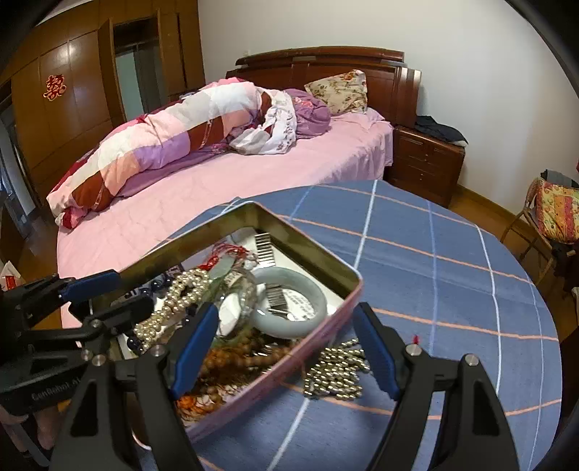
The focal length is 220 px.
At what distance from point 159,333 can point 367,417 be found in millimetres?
180

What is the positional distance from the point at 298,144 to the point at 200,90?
510 millimetres

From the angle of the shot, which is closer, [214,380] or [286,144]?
[214,380]

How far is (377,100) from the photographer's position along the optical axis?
49.44 inches

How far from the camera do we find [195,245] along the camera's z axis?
0.21 metres

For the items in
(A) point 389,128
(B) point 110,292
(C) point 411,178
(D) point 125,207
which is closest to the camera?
(B) point 110,292

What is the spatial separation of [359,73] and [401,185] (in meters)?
0.90

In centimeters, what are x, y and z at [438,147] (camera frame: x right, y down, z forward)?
(101.9, -65.6, 107.6)

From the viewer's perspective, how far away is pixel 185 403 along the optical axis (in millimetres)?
121

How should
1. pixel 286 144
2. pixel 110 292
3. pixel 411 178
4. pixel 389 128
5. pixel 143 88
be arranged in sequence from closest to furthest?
pixel 110 292 → pixel 286 144 → pixel 389 128 → pixel 411 178 → pixel 143 88

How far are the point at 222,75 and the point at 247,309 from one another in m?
3.12

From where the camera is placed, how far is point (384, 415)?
0.383ft

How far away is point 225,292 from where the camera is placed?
196mm

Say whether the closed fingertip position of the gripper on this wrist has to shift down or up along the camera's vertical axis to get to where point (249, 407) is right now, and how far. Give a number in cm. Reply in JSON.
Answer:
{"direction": "down", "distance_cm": 8.1}

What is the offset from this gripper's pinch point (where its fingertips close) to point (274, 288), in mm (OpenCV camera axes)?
(-9, 1, 75)

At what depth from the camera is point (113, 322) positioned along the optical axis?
0.10m

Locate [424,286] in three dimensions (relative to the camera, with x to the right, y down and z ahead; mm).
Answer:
(145, 39, 191)

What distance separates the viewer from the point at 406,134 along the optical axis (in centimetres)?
118.9

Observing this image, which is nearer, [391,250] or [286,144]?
[391,250]

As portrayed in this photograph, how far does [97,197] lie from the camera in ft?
1.98

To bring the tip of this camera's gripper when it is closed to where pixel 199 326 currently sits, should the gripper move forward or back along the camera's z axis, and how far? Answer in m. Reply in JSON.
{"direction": "back", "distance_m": 0.041}

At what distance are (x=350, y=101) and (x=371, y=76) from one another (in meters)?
0.34

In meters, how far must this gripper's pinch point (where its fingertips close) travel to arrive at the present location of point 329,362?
0.06

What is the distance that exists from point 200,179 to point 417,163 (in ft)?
4.51

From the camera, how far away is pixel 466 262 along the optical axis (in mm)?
202

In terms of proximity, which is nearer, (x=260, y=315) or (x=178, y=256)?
(x=260, y=315)

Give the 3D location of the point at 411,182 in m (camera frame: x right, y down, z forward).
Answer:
(0.928, -0.469, 1.354)
